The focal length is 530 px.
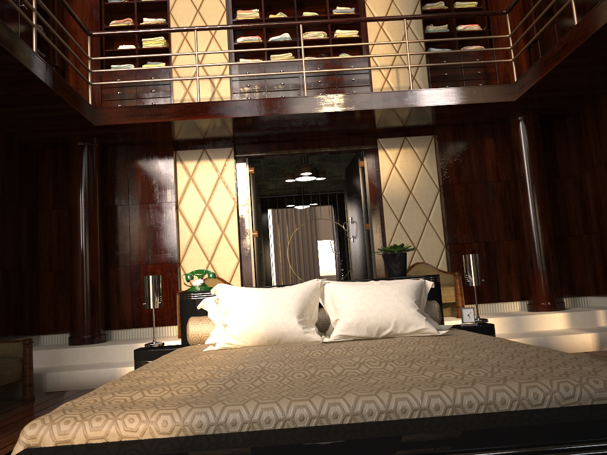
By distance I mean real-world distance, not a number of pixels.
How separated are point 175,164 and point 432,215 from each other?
8.81 ft

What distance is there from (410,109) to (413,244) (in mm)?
1375

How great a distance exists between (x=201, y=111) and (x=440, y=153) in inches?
95.4

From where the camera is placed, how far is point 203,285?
3.11 m

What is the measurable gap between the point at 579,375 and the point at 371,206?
4348mm

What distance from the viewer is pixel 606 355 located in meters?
3.86

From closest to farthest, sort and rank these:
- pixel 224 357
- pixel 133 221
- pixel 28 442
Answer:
pixel 28 442, pixel 224 357, pixel 133 221

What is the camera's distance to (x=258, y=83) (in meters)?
5.59

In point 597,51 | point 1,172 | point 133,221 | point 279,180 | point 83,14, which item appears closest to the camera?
point 597,51

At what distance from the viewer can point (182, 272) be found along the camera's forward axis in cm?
527

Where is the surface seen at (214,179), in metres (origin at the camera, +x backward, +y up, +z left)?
(-5.38, 0.49, 0.91)

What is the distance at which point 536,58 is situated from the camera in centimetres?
559

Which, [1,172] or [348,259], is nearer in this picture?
[1,172]

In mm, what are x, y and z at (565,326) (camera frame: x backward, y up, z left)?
(-4550, -854, -2270)

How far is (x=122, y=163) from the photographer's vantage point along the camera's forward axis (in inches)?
208

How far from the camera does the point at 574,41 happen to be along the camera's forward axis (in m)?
3.78

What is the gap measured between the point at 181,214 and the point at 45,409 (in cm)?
244

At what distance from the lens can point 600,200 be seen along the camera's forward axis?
16.2ft

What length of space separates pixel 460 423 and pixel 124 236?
15.2 ft

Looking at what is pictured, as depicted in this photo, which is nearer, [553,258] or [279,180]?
[553,258]

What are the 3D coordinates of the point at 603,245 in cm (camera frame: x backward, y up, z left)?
(-492, -17, -281)

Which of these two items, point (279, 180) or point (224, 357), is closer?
point (224, 357)

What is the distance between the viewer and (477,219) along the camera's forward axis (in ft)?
17.4
